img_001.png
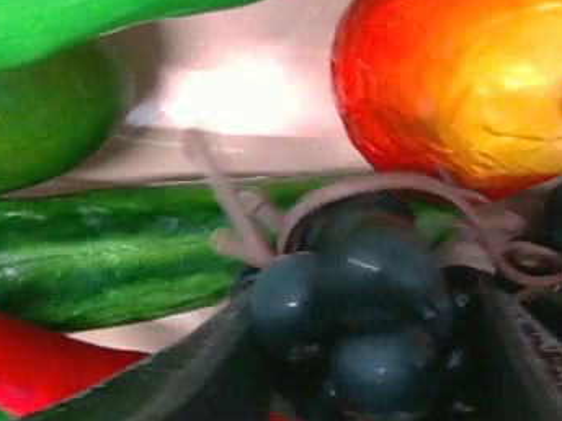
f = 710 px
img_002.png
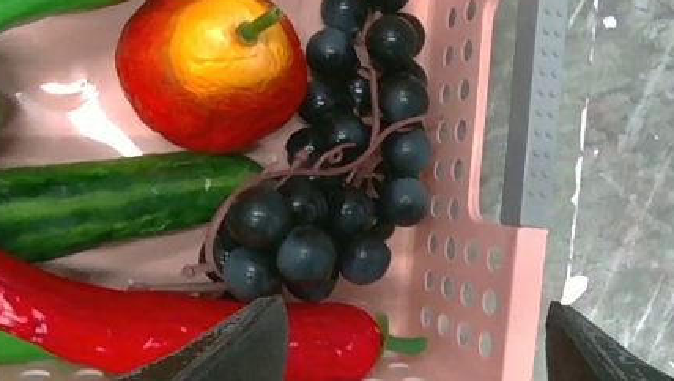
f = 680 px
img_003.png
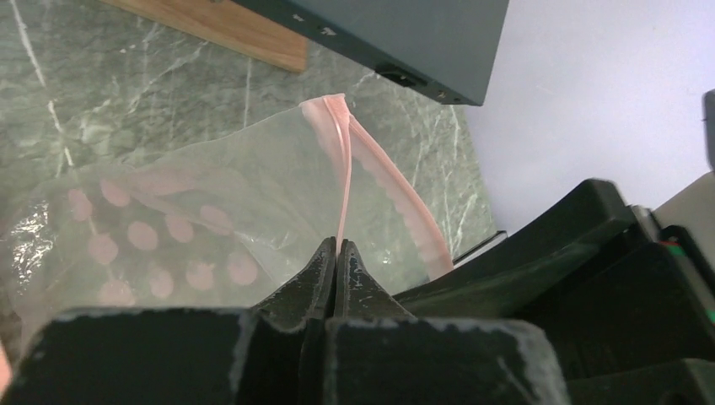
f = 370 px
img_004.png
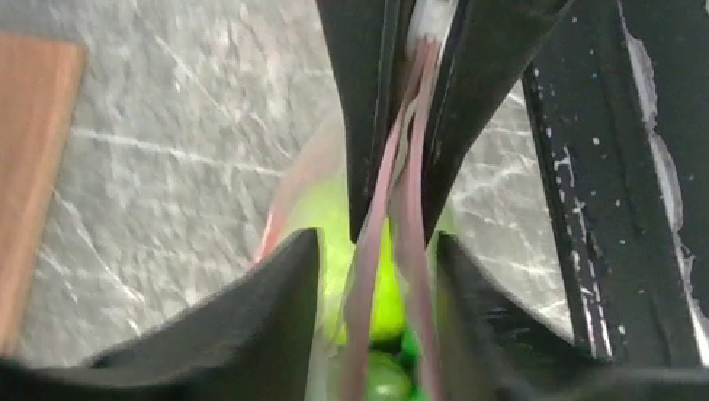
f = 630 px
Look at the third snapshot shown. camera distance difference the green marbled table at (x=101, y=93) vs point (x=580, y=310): 7.5 inches.
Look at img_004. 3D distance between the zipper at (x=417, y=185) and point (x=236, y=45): 14.8 inches.
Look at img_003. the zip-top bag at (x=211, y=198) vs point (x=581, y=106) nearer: The zip-top bag at (x=211, y=198).
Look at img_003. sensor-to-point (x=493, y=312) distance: 6.8 inches.
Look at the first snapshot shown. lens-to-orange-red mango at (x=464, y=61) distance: 4.5 inches.
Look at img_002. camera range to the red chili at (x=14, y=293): 7.8 inches.
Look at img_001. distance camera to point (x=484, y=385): 3.4 inches.
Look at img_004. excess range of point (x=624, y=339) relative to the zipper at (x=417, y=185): 9.7 inches.
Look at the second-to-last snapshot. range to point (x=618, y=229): 5.0 inches.
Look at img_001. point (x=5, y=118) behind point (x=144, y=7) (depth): 1.1 inches.
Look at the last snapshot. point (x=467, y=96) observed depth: 4.5 inches.
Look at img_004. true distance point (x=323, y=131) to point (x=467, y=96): 13.1 inches.
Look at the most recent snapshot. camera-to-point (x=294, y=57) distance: 18.0 inches.
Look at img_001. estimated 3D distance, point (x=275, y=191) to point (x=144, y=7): 2.4 inches.
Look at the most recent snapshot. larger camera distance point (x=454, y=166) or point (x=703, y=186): Point (x=703, y=186).
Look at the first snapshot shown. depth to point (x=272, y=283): 4.3 inches.
